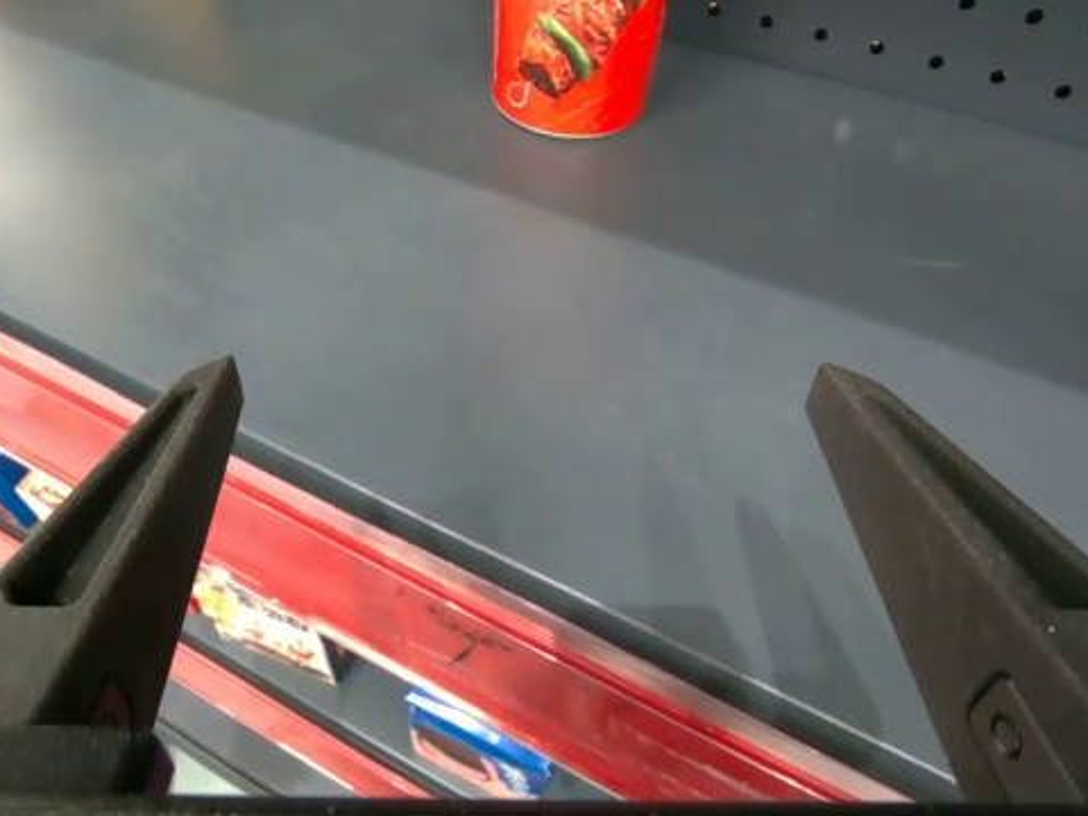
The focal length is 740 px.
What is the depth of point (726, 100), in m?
0.328
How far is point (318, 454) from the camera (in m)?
0.225
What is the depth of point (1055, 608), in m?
0.075
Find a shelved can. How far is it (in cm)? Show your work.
Position in the image: (574, 44)
Opposite edges: (495, 69), (651, 69)
Size in pixels = 651 − 495 = 156 px
Actual size ≈ 6.5 cm
Depth = focal length × actual size / size in pixels = 740 × 6.5 / 156 = 30.8 cm
